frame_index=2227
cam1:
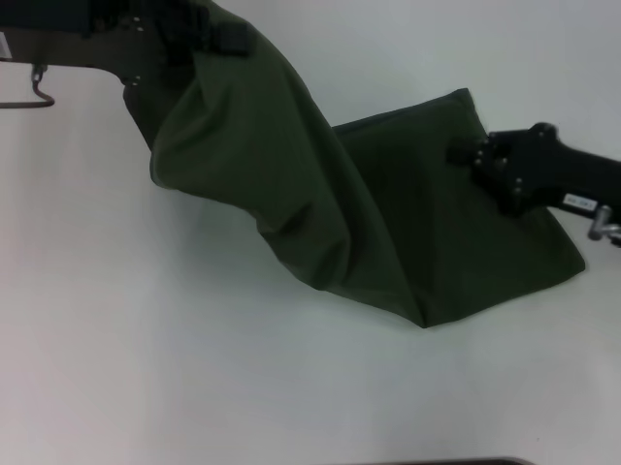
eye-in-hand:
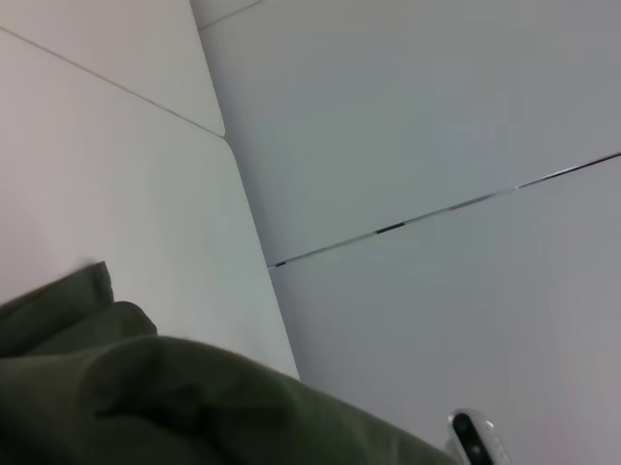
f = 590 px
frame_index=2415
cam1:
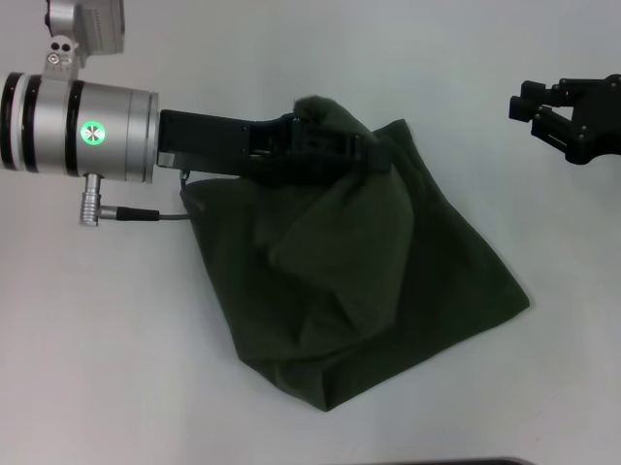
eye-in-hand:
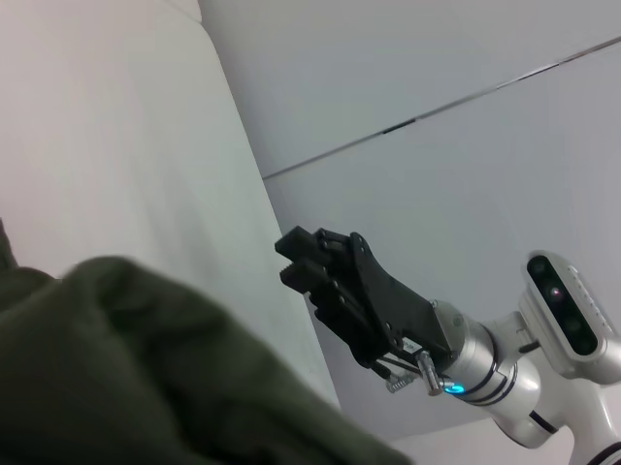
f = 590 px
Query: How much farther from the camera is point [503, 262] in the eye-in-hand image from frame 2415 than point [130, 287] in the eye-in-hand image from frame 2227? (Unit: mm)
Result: 222 millimetres
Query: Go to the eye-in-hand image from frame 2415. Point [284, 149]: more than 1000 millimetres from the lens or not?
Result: no
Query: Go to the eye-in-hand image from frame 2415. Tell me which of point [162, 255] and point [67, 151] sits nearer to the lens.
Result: point [67, 151]
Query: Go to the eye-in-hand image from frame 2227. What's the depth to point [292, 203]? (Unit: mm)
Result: 877 millimetres
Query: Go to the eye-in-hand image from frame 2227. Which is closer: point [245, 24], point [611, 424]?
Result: point [611, 424]
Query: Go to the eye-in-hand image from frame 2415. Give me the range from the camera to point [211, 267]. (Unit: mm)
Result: 514 millimetres
